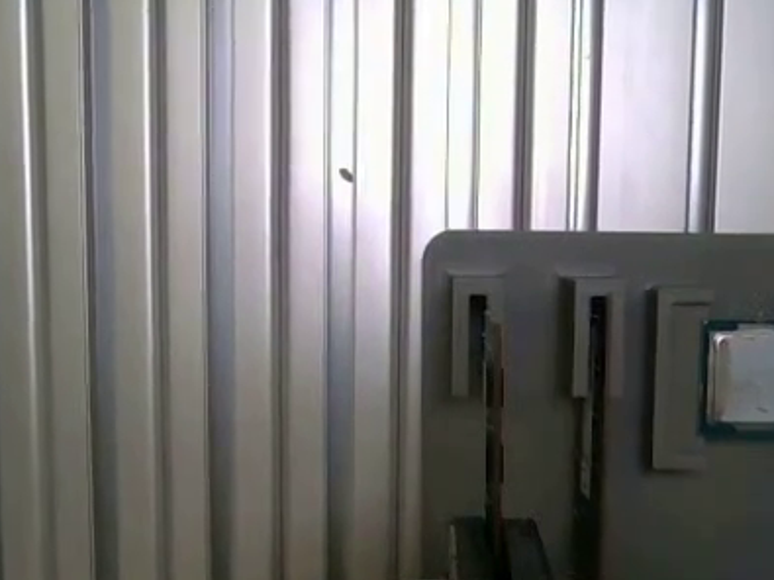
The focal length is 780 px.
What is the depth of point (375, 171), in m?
0.254
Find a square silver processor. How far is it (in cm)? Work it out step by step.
Pixel: (757, 361)
Edge pixels: (756, 428), (760, 324)
Size in pixels = sqrt((760 - 756)**2 + (428 - 324)**2) = 104 px
Actual size ~ 3.3 cm
Depth = focal length * actual size / size in pixels = 780 * 3.3 / 104 = 24.8 cm
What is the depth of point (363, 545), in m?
0.264
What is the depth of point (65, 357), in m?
0.258
